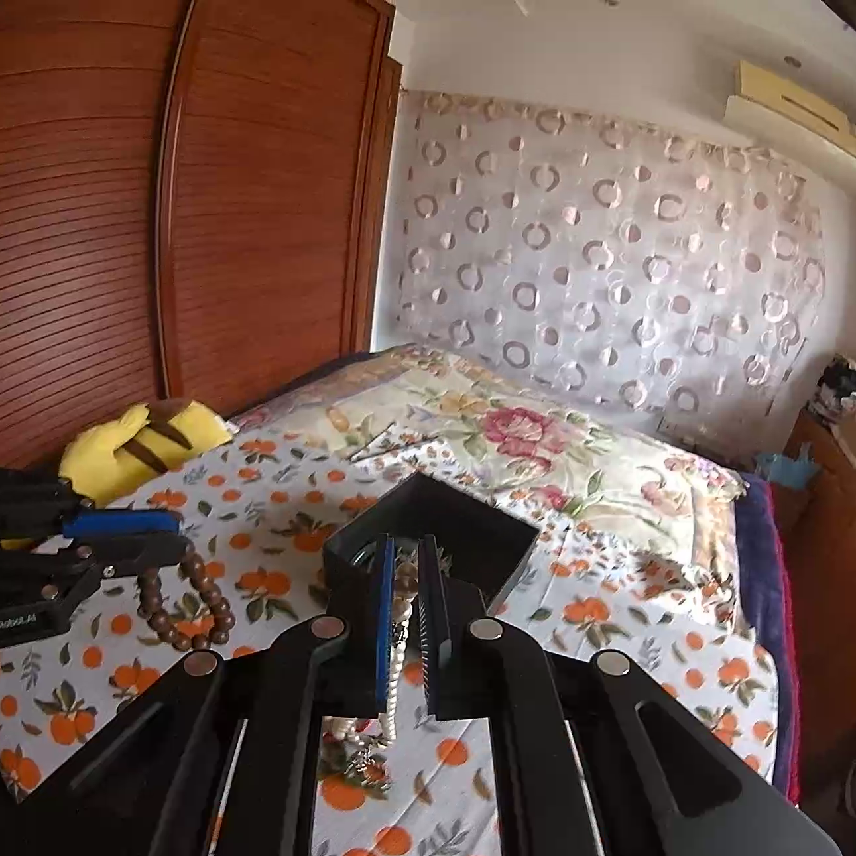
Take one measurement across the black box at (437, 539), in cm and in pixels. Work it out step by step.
Actual size ≈ 15.5 cm
Edges: (344, 525), (530, 554)
Size in pixels = √((530 − 344)² + (554 − 525)²) = 188 px
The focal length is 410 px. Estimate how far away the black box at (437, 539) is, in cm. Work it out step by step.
Distance = focal length × actual size ÷ size in pixels = 410 × 15.5 ÷ 188 = 33.8 cm
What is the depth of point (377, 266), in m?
2.236
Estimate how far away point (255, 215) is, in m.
0.879
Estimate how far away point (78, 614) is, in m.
0.242
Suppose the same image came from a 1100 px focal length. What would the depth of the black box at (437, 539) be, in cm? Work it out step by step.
Distance = focal length × actual size ÷ size in pixels = 1100 × 15.5 ÷ 188 = 90.7 cm
